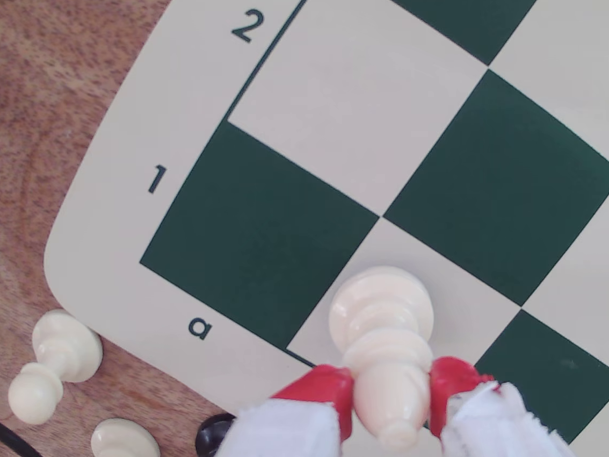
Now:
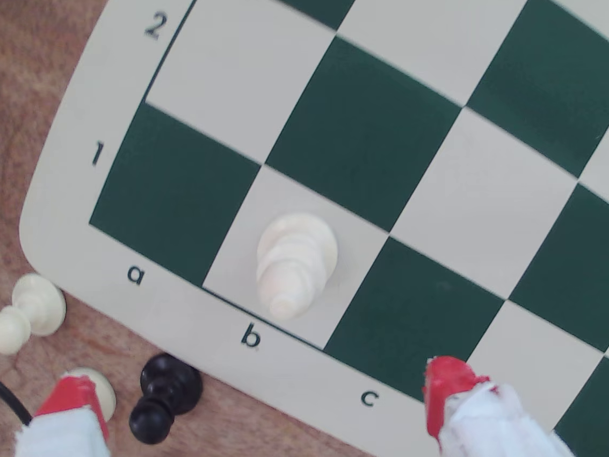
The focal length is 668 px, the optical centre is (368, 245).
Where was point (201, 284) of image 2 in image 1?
[284, 346]
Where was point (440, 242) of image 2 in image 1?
[570, 319]
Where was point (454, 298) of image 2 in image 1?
[572, 378]
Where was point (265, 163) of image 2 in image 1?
[384, 215]
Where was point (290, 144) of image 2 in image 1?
[418, 196]
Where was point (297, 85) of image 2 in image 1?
[435, 123]
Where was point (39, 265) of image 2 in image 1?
[67, 303]
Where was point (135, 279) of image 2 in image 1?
[198, 333]
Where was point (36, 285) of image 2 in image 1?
[66, 329]
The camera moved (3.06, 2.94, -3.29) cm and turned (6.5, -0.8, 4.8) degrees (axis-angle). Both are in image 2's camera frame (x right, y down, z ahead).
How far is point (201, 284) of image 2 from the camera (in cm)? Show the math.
Same point in image 1: (284, 346)
Lens distortion: small
Corrected for the turn = (284, 346) rotated by (-6.5, 0.8, -4.8) degrees = (304, 431)
Parallax in y = 431 - 284 = 147 px
Pixels from centre = 431 - 245 = 186 px
Depth = (focal length * move down - pixels from centre * move ahead) / parallax = (668 * 2.94 - 186 * (-3.29)) / 147 = (1963.92 - (-611.94)) / 147 = 2575.86 / 147 = 17.5 cm
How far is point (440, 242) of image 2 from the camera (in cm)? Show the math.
Same point in image 1: (570, 319)
Lens distortion: too large to triangulate
Estimated depth ≈ 17.1 cm
